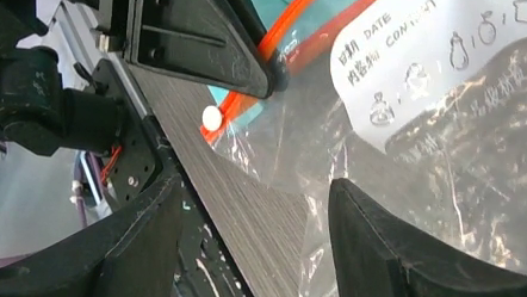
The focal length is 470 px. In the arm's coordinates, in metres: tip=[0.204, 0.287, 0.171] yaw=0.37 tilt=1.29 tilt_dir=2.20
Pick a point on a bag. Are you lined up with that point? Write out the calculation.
Bag: at (520, 143)
Going straight down, the gripper lands at: (446, 228)
Gap right in the image ≈ 0.046 m
Gap up in the image ≈ 0.040 m
Image right, in the arm's axes = (cos(yaw), sin(yaw)) = (cos(0.37), sin(0.37)) = (0.932, 0.362)
Image up, in the arm's axes = (-sin(yaw), cos(yaw)) = (-0.362, 0.932)
Move = gap right × image right + gap up × image up = 0.046 × (0.932, 0.362) + 0.040 × (-0.362, 0.932) = (0.028, 0.054) m
New position = tip + move = (0.204, 0.287) + (0.028, 0.054) = (0.232, 0.341) m
Length of the move = √(0.028² + 0.054²) = 0.061 m
Lined up (within 0.02 m)? 0.061 ≥ 0.02, so no
